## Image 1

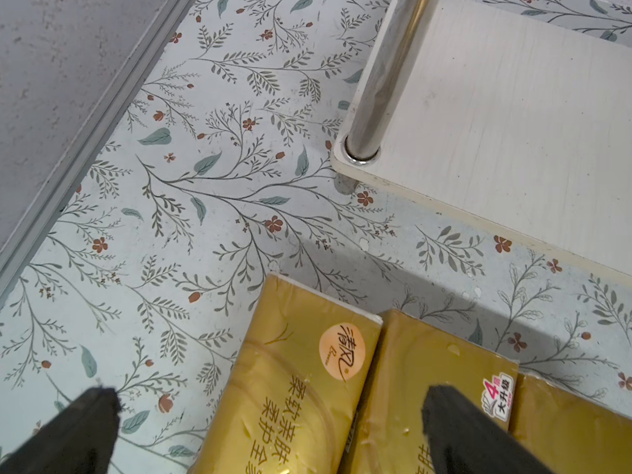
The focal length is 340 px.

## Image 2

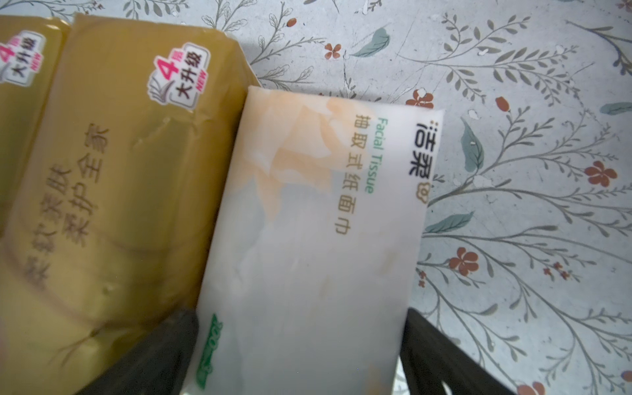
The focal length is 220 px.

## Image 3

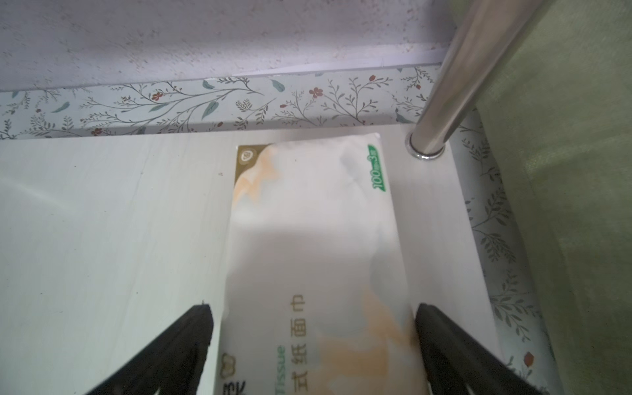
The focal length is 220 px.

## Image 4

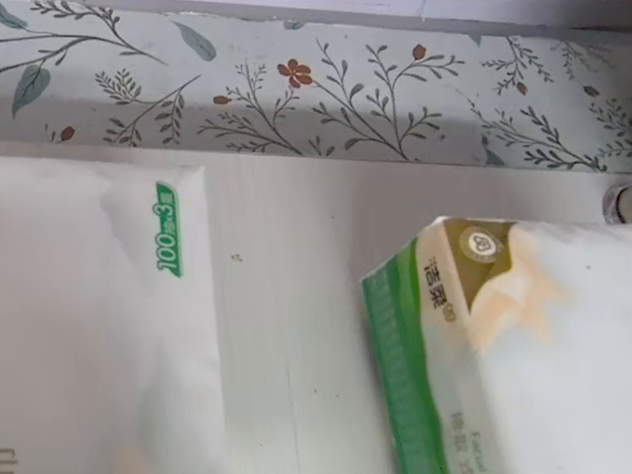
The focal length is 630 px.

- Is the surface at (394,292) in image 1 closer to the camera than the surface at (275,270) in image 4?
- No.
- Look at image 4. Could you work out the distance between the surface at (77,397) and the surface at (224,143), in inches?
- 8.3 in.
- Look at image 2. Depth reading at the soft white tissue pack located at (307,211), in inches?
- 3.5 in.
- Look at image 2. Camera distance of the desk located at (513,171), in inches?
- 5.1 in.
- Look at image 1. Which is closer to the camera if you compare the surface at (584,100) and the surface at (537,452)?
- The surface at (537,452).
